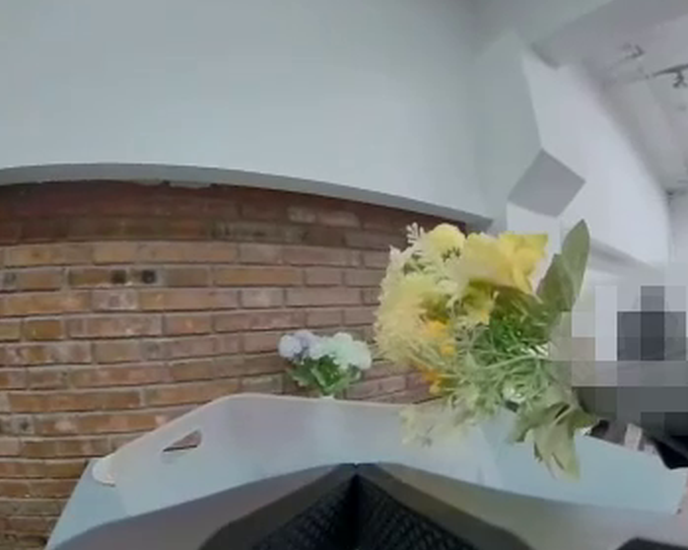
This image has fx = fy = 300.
camera depth of the point at 381,495 - 2.9 inches.
measured distance the point at 476,87 to the point at 241,144 - 38.1 inches.
camera-to-point at 225,363 distance - 27.1 inches.
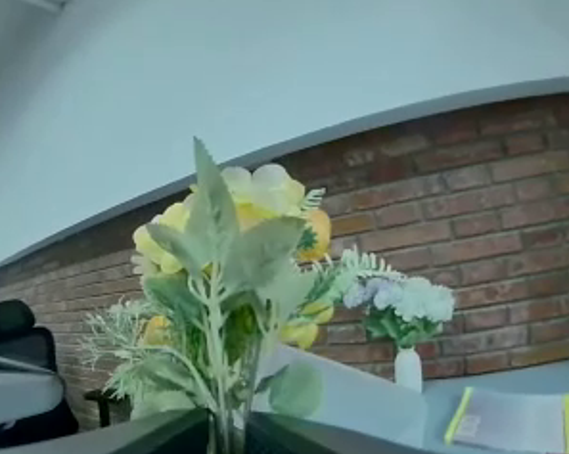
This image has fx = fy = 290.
camera depth of the point at 382,223 - 29.3 inches.
measured distance the point at 474,271 to the point at 449,123 - 14.6 inches.
camera-to-point at 77,389 distance - 44.7 inches.
